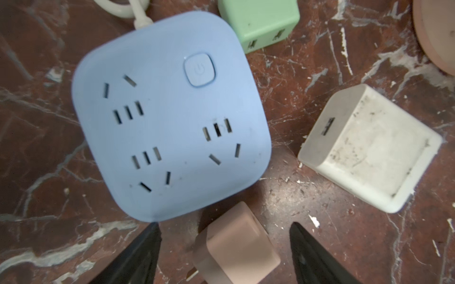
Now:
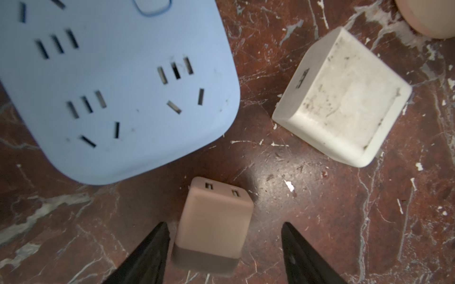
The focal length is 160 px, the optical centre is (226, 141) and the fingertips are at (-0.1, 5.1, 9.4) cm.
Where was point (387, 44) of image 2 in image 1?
[414, 86]
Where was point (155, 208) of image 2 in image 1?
[189, 236]
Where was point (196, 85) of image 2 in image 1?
[233, 141]
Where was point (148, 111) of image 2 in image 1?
[194, 163]
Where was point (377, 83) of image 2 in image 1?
[404, 135]
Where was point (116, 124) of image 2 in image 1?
[167, 173]
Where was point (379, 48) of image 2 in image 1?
[405, 90]
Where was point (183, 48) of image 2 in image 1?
[224, 111]
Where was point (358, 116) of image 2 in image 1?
[385, 166]
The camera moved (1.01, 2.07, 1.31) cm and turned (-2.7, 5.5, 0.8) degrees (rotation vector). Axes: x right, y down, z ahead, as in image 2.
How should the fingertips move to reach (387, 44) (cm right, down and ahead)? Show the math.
Match in image 1: (414, 86)
Lens distortion: small
Without the rotation = (414, 86) rotated by (2.7, -5.5, -0.8) degrees = (383, 81)
Parallax in y = 81 - 44 = 37 px
Pixels from centre = 81 - 141 = -60 px
Depth = (focal length × move down - pixels from centre × move ahead) / parallax = (160 × 2.07 - (-60) × 1.31) / 37 = (331.2 - (-78.6)) / 37 = 409.8 / 37 = 11.1 cm
Right of the camera ≈ 11.2 cm
Down from the camera ≈ -6.3 cm
From the fingertips = (right, down, depth) - fingertips = (11.2, -6.3, 11.1) - (-0.1, 5.1, 9.4) = (11.3, -11.4, 1.7) cm
If I closed now, would that point be between the fingertips? no
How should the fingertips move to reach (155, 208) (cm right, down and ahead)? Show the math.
Match in image 1: (189, 236)
Lens distortion: small
Without the rotation = (189, 236) rotated by (2.7, -5.5, -0.8) degrees = (175, 229)
Parallax in y = 229 - 208 = 21 px
Pixels from centre = 229 - 141 = 88 px
Depth = (focal length × move down - pixels from centre × move ahead) / parallax = (160 × 2.07 - 88 × 1.31) / 21 = (331.2 - 115.28) / 21 = 215.92 / 21 = 10.3 cm
Right of the camera ≈ -4.6 cm
Down from the camera ≈ 4.0 cm
From the fingertips = (right, down, depth) - fingertips = (-4.6, 4.0, 10.3) - (-0.1, 5.1, 9.4) = (-4.5, -1.1, 0.9) cm
If I closed now, would that point be between the fingertips? maybe
